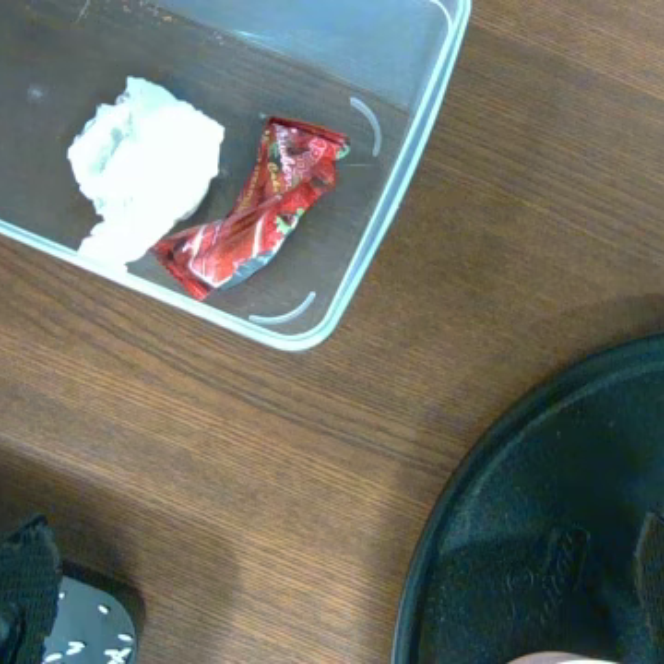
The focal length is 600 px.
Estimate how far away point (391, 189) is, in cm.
34.4
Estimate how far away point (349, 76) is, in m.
0.355
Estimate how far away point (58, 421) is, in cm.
31.3
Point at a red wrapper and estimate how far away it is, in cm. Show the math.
Pixel: (213, 255)
Edge pixels: (183, 284), (324, 129)
Span in the image = sqrt((324 - 183)^2 + (284 - 129)^2) = 210 px
Actual span: about 11.1 cm
Distance from the camera = focal length * actual span / span in the image = 600 * 11.1 / 210 = 31.7 cm
